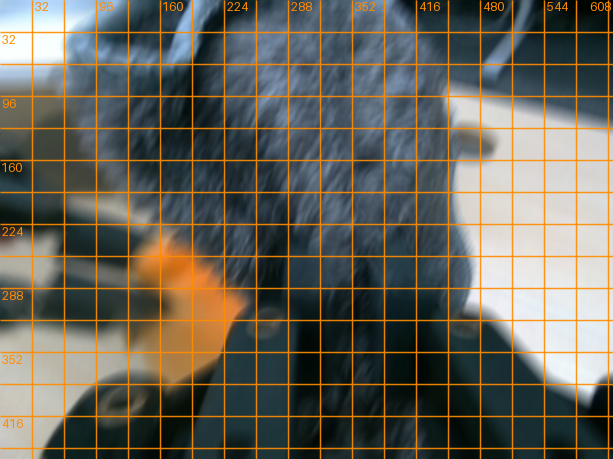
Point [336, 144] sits 9.2 centimeters from the camera.
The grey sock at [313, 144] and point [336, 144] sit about 0.6 centimeters from each other.
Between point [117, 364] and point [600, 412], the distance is 26.3 centimeters.
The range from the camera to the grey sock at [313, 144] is 8.9 centimeters.
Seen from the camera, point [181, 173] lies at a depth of 9.0 centimeters.
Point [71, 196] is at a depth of 35.5 centimeters.
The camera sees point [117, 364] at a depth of 25.9 centimeters.
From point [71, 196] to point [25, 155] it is 8.4 centimeters.
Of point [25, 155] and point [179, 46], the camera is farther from point [25, 155].
